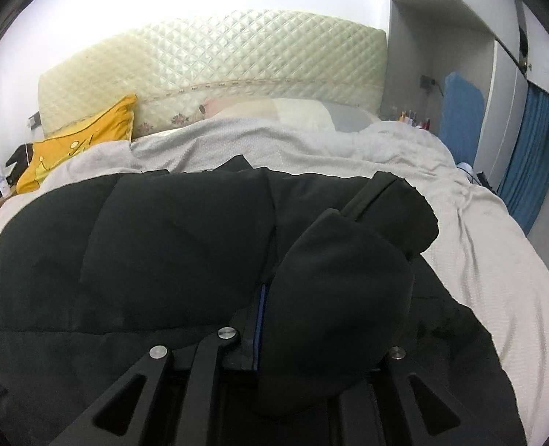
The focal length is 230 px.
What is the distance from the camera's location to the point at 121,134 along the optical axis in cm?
61.8

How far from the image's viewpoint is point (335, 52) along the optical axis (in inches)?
29.62

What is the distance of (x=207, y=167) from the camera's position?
0.435 metres

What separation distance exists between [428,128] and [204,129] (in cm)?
120.6

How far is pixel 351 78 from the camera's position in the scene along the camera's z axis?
2.762 feet

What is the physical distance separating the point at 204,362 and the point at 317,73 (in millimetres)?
1042

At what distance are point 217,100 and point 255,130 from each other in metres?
0.408

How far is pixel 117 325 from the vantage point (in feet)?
0.295

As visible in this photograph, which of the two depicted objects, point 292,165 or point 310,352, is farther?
point 292,165

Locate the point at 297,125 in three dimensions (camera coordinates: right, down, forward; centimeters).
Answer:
(6.7, -28.5, 61.0)

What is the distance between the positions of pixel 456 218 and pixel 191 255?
0.471 metres

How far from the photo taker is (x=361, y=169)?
1.491ft

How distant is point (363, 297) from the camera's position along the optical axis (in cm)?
6.4

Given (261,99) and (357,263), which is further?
(261,99)

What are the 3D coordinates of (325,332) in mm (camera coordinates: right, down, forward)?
(16, 34, 63)

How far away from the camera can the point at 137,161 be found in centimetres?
38.3

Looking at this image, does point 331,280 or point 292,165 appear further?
point 292,165
